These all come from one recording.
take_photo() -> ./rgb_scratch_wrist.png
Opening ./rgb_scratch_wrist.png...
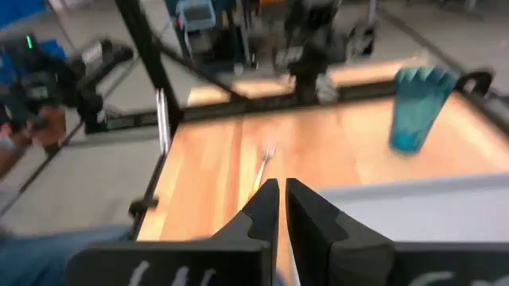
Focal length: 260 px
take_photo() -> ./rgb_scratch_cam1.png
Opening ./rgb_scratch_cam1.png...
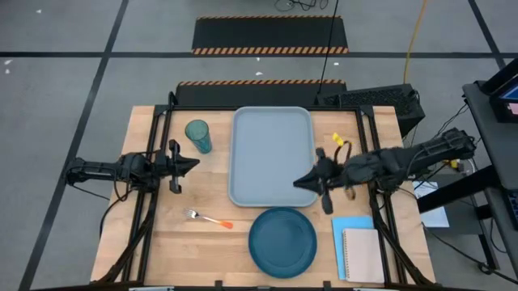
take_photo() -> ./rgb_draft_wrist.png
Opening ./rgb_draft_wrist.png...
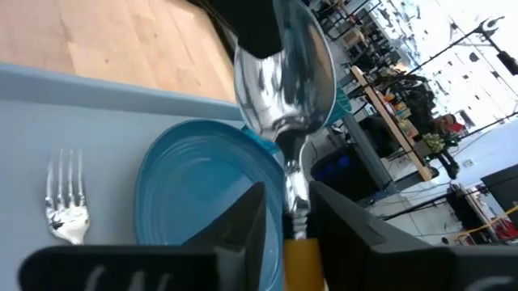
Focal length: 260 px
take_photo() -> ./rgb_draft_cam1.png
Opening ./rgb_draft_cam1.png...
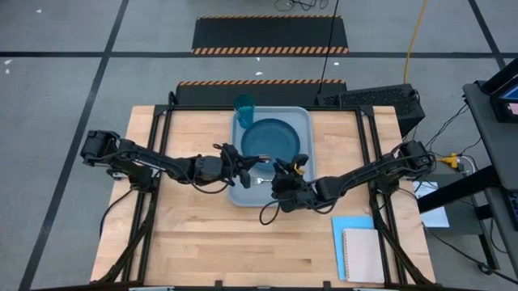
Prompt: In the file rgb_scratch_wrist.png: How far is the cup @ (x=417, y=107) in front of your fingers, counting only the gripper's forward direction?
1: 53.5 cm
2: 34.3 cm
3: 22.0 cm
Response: 2

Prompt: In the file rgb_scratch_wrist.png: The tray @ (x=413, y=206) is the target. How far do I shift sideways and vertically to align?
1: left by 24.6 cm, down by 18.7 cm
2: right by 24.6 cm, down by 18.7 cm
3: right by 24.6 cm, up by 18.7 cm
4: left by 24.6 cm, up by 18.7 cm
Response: 2

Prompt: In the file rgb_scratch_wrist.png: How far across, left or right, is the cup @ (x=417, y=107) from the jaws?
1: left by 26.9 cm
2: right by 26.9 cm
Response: 2

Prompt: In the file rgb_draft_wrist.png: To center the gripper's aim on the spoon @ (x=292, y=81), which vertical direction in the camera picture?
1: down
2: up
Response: 2

